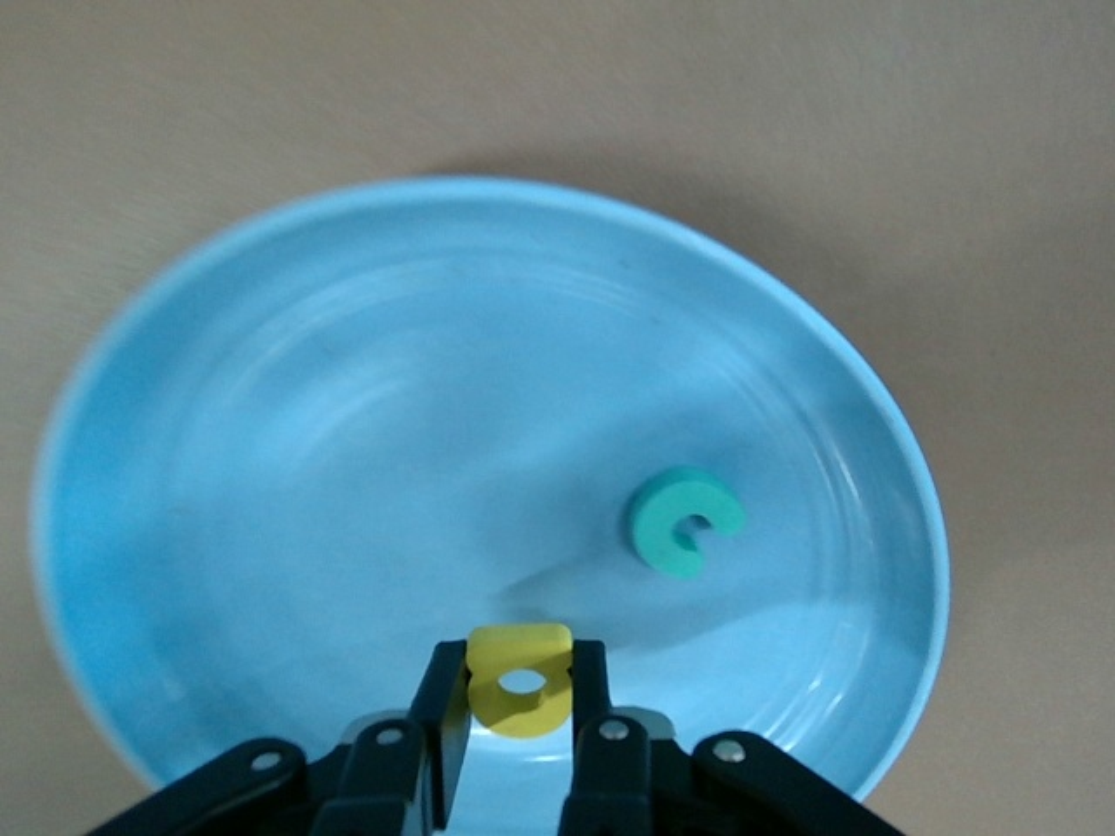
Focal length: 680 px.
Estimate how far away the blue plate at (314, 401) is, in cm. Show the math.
Real span ~ 18.0 cm
Edge pixels: (38, 477), (936, 493)
Span in the image = sqrt((936 - 38)**2 + (493 - 477)**2) = 898 px
Depth = focal length * real span / span in the image = 680 * 18.0 / 898 = 13.6 cm
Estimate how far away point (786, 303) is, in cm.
12.1
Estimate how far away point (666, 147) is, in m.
0.132
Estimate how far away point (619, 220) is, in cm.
11.7
